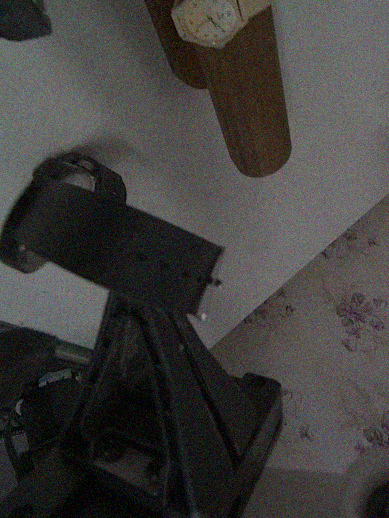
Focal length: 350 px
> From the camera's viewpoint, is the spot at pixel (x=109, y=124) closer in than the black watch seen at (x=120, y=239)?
no
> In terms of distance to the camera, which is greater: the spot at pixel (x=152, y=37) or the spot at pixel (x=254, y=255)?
the spot at pixel (x=254, y=255)
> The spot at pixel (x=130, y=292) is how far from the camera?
10.3cm
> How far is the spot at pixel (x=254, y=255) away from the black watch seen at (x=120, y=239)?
46.4cm
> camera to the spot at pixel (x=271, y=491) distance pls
16.2cm
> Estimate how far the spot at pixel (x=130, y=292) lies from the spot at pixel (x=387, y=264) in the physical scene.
69.9cm
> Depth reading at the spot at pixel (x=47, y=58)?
23.6cm
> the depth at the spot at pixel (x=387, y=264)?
69.0cm
